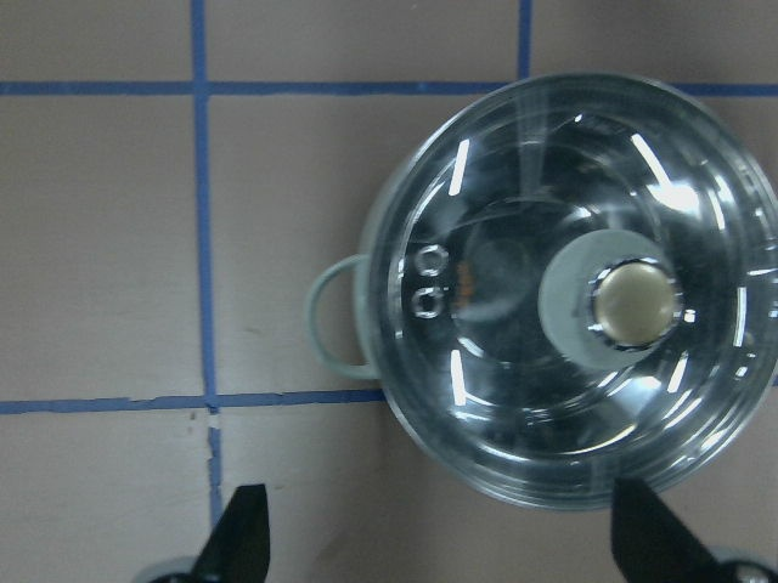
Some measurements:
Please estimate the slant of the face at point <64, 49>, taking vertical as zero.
about 90 degrees
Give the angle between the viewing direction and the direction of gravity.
about 7 degrees
